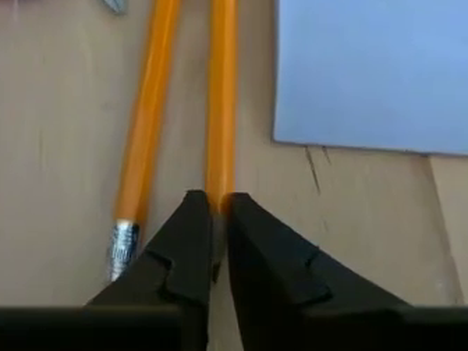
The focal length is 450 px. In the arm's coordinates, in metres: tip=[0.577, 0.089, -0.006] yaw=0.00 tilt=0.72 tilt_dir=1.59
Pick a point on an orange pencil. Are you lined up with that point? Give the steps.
Orange pencil: pixel (144, 138)
Spot straight below the gripper: (221, 215)
Error right in the picture ≈ -0.020 m
Error up in the picture ≈ 0.019 m
Picture right, in the arm's axes = (cos(yaw), sin(yaw)) = (cos(0.00), sin(0.00)) = (1.000, 0.000)
Picture up, in the arm's axes = (-sin(yaw), cos(yaw)) = (0.000, 1.000)
Move = error right · picture right + error up · picture up = -0.020 · (1.000, 0.000) + 0.019 · (0.000, 1.000) = (-0.020, 0.019) m
Target = tip + move = (0.577, 0.089) + (-0.020, 0.019) = (0.557, 0.108) m
Distance to move = √((-0.020)² + 0.019²) = 0.028 m
Lined up (within 0.02 m)? 0.028 ≥ 0.02, so no
